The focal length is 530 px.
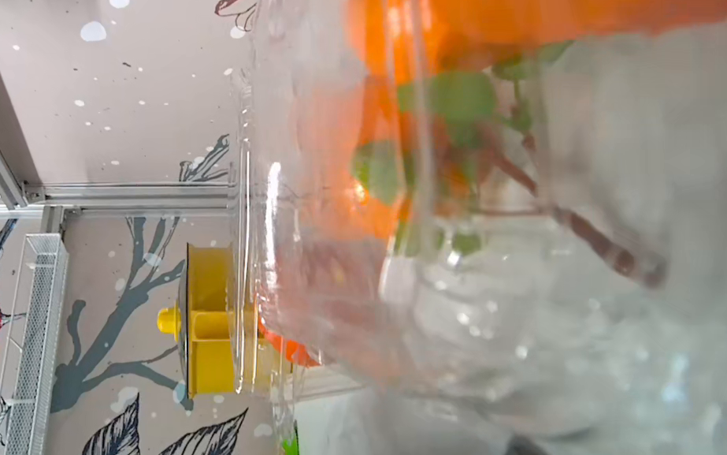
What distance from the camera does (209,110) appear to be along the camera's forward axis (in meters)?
0.716

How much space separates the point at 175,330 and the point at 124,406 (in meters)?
0.233

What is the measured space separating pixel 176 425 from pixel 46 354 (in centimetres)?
21.5

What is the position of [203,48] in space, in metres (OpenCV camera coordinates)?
(-0.197, -0.206, 0.613)

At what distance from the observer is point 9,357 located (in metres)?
0.720

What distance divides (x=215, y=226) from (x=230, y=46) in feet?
1.192

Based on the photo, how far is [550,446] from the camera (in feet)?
0.651

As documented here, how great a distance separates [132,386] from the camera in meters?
0.770

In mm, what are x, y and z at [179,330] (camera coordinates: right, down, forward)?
(-214, 112, 599)

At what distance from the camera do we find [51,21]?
529 millimetres

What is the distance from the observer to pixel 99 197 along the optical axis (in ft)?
2.721

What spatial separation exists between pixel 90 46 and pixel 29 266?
38.2cm

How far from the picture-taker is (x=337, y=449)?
0.460m

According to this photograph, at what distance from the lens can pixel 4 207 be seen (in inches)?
30.35

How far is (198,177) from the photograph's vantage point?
2.830 feet

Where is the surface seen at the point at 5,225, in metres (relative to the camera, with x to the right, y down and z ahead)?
(-0.596, 0.002, 0.781)
